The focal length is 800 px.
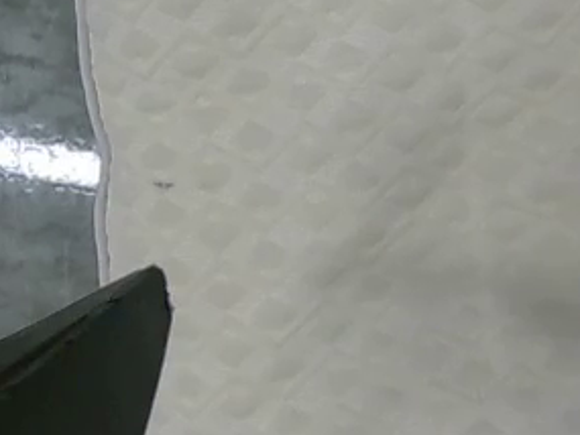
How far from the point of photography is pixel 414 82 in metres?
0.206

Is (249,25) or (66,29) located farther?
(66,29)

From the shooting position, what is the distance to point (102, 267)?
23.7 cm

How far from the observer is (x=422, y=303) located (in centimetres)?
21.5

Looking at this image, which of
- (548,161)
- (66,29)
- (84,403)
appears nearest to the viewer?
(84,403)

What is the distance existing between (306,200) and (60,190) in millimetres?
128

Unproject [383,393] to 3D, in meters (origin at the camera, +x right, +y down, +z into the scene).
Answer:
(0.026, 0.048, 0.220)

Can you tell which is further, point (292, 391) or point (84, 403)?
point (292, 391)

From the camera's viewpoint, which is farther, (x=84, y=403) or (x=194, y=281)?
(x=194, y=281)

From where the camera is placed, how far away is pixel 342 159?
0.700 feet

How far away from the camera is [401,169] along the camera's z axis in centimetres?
21.1

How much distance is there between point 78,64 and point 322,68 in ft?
0.395

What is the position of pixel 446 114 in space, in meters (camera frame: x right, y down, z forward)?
(0.041, -0.027, 0.206)

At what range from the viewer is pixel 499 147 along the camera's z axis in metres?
0.205

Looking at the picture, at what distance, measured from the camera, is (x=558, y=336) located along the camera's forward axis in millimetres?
209

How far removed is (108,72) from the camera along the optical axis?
225mm

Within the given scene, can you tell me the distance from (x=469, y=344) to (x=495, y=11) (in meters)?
0.089

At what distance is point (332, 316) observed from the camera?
0.723 ft

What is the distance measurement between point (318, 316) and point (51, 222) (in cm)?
13.6

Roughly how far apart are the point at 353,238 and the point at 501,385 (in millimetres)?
57

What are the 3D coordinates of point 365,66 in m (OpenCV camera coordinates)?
(0.020, -0.040, 0.208)

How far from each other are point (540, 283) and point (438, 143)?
4.6cm

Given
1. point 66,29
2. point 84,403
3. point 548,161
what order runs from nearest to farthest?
point 84,403 → point 548,161 → point 66,29
